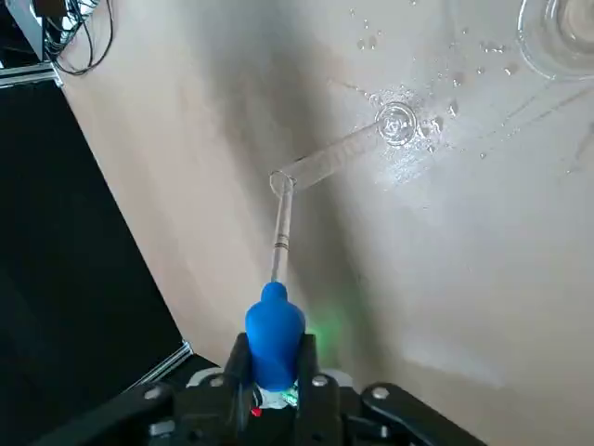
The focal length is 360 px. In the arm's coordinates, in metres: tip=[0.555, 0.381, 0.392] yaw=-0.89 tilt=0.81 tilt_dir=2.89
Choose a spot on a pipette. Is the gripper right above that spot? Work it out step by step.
Pipette: pixel (276, 316)
Where the gripper would land: (511, 130)
Gap right in the image ≈ 0.002 m
Gap up in the image ≈ 0.024 m (measured in the arm's xy plane; from this camera angle, the point appears below the landing spot)
Image right, in the arm's axes = (cos(yaw), sin(yaw)) = (cos(-0.89), sin(-0.89)) = (0.629, -0.777)
Image up, in the arm's axes = (-sin(yaw), cos(yaw)) = (0.777, 0.629)
Move = gap right × image right + gap up × image up = 0.002 × (0.629, -0.777) + 0.024 × (0.777, 0.629) = (0.020, 0.014) m
Target = tip + move = (0.555, 0.381) + (0.020, 0.014) = (0.575, 0.395) m
Length of the move = √(0.020² + 0.014²) = 0.024 m
Lined up (within 0.02 m)? 0.024 ≥ 0.02, so no
